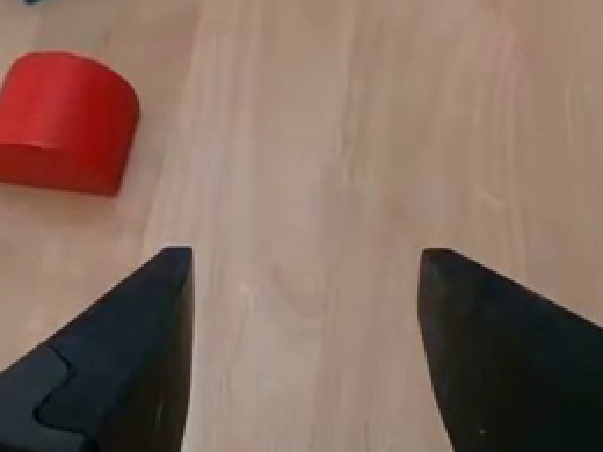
- Out of the spot at column 35, row 413 and the spot at column 451, row 17, which is closer in?
A: the spot at column 451, row 17 B: the spot at column 35, row 413
- B
- Please report the distance between the lens and the spot at column 209, row 397.
A: 16.8 cm B: 29.2 cm C: 51.0 cm D: 88.8 cm
- A
- Guess how far the spot at column 342, row 15 is from the lens.
A: 14.8 cm B: 22.5 cm
- B
